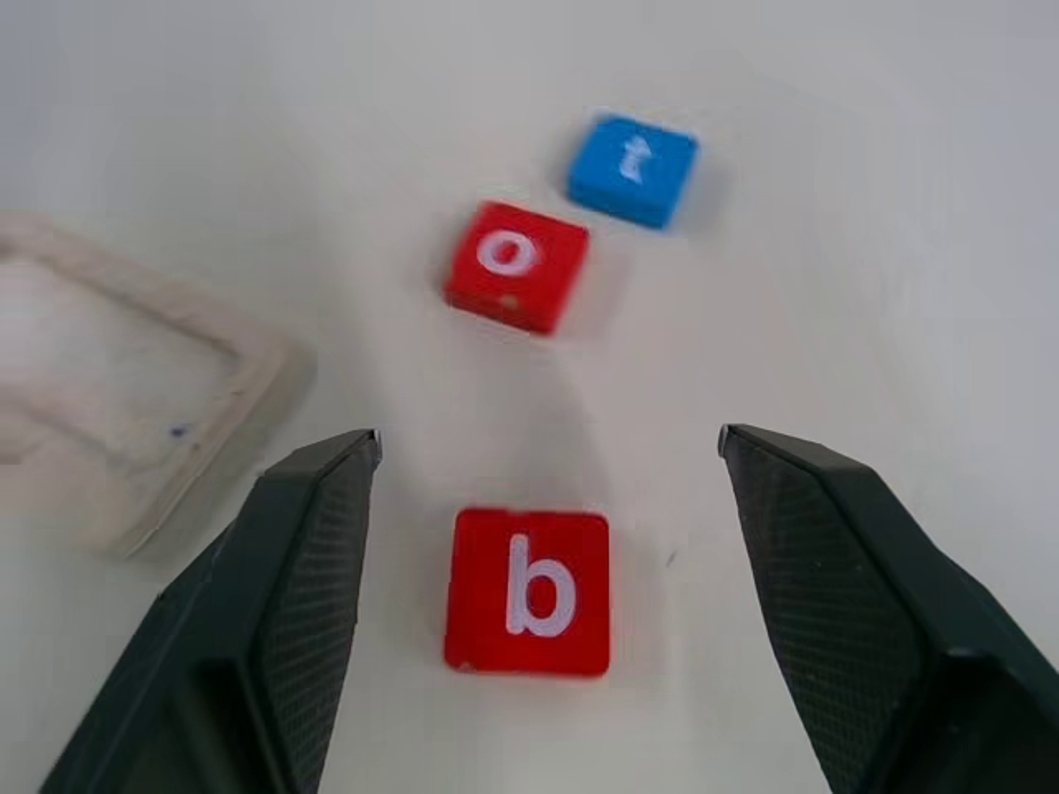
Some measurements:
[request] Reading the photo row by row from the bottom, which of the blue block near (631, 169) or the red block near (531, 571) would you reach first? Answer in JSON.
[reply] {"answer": "the red block"}
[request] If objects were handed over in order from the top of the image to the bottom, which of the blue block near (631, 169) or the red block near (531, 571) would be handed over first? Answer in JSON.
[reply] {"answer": "the blue block"}
